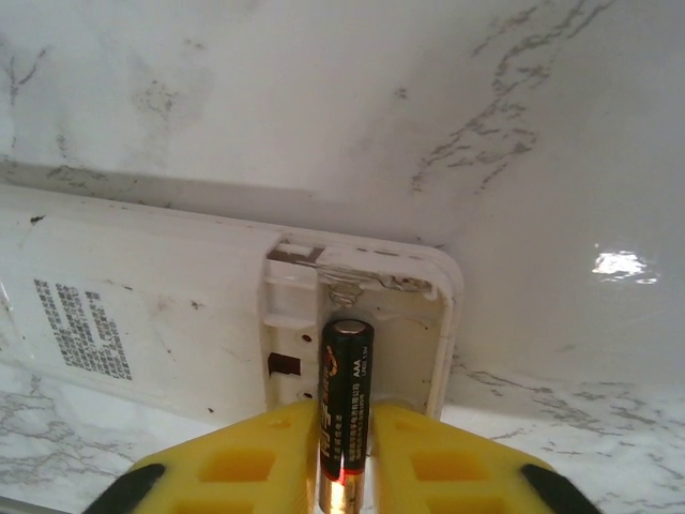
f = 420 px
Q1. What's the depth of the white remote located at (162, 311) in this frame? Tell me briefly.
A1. From where the picture was taken, the white remote located at (162, 311) is about 86mm away.

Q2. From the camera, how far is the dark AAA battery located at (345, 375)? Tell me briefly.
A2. Measured from the camera, the dark AAA battery located at (345, 375) is 80mm away.

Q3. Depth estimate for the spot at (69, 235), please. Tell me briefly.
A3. The distance between the lens and the spot at (69, 235) is 85mm.

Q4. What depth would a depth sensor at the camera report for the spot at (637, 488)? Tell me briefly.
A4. The z-distance from the camera to the spot at (637, 488) is 96mm.

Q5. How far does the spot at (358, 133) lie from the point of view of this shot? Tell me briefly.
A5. The distance from the camera to the spot at (358, 133) is 78mm.

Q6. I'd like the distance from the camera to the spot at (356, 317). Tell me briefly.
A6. Measured from the camera, the spot at (356, 317) is 81mm away.

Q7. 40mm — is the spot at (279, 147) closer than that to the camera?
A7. No

